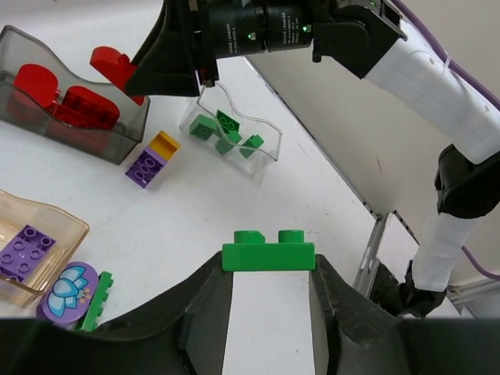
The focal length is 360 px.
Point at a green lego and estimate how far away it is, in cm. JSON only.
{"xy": [249, 253], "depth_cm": 12.3}
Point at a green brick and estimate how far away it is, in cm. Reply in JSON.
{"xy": [222, 145], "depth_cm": 59.8}
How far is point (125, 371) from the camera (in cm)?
5.1
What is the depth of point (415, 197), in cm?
92.2
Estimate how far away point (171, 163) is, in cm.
53.2
